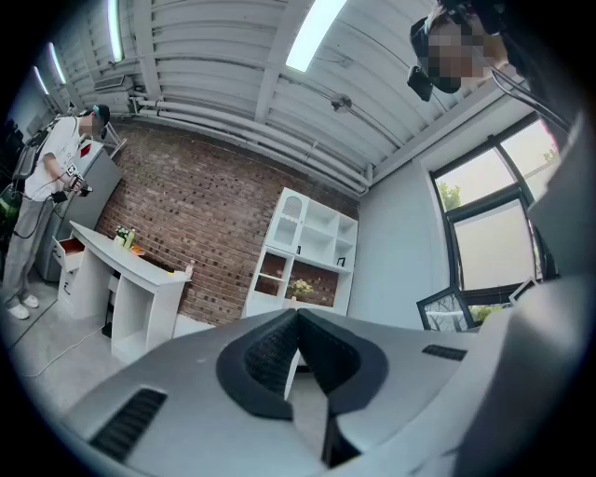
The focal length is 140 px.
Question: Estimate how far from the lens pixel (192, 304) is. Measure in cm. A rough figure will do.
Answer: 110cm

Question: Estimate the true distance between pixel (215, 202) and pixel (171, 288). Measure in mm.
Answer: 983mm

